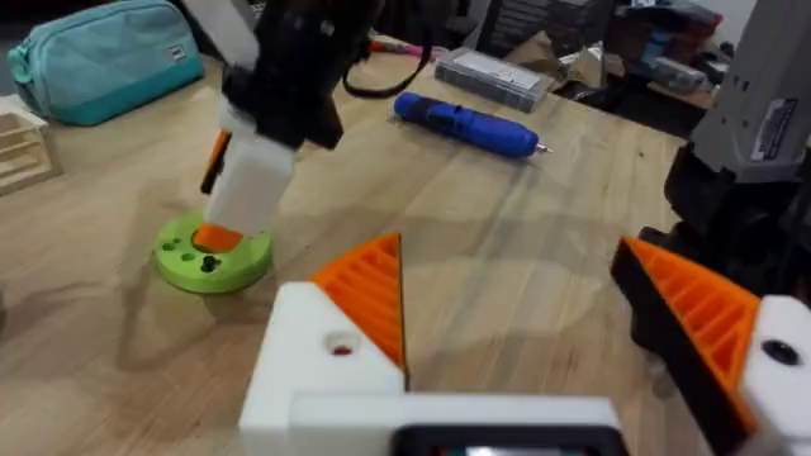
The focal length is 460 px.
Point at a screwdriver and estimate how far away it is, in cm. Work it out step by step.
Location: (469, 124)
Edge pixels: (464, 142), (474, 111)
Span in the image = sqrt((474 - 464)^2 + (142 - 111)^2) = 33 px
True span ≈ 4.4 cm
Distance from the camera = focal length * true span / span in the image = 460 * 4.4 / 33 = 61.3 cm
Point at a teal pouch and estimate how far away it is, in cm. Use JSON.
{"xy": [103, 57], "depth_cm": 50.4}
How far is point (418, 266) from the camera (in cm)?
42.5
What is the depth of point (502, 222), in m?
0.511
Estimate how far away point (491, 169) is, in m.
0.604
